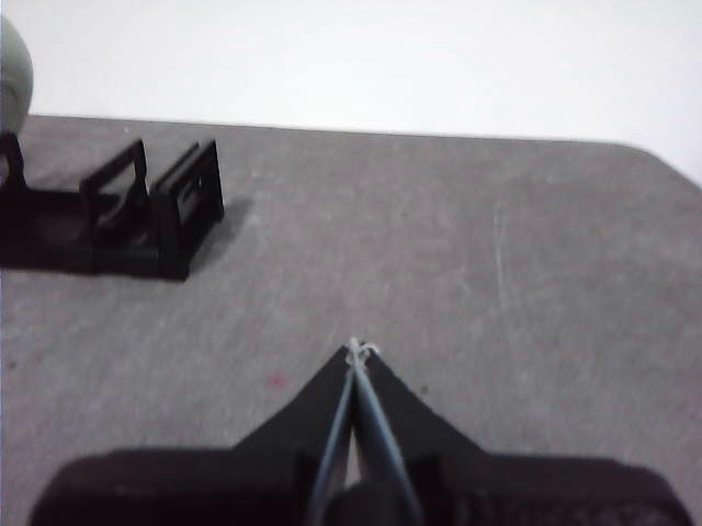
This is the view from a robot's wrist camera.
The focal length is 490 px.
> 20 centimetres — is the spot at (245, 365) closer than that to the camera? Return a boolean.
False
